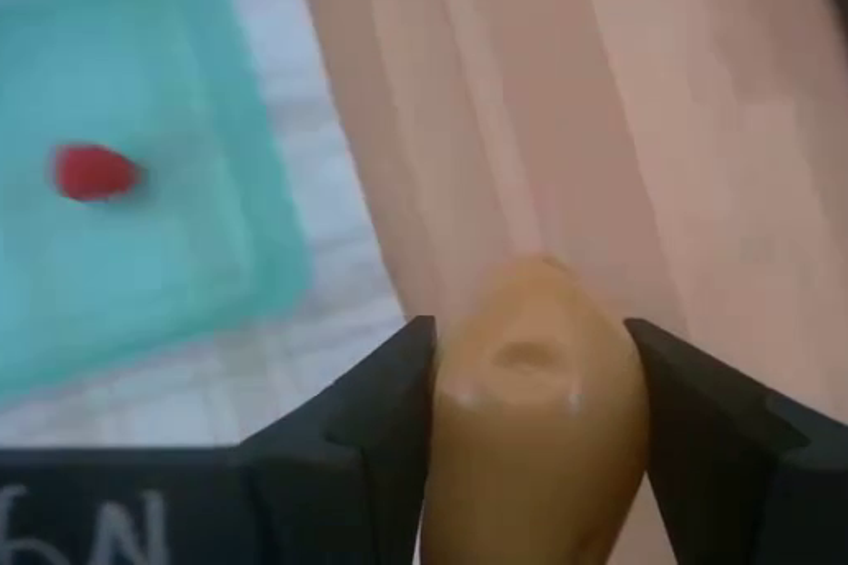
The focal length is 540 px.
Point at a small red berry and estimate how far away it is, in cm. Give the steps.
Pixel: (99, 176)
Endpoints: (97, 146), (97, 199)
Apparent size = 199 - 146 = 53 px
True size: about 2.0 cm
Distance = focal length * true size / apparent size = 540 * 2.0 / 53 = 20.4 cm
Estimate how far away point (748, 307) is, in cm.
21.7
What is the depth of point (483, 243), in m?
0.221
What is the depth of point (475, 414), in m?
0.078
